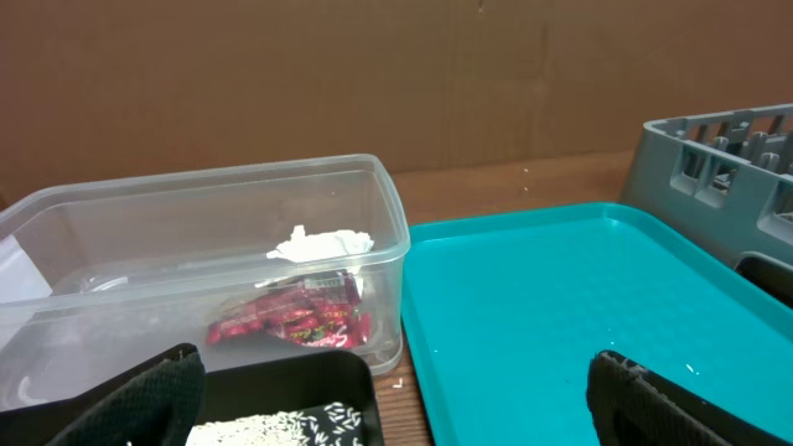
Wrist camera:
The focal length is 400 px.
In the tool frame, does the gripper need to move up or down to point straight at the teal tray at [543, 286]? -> down
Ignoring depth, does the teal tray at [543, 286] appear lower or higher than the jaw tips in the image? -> higher
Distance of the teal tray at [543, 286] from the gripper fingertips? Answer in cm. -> 31.3 cm
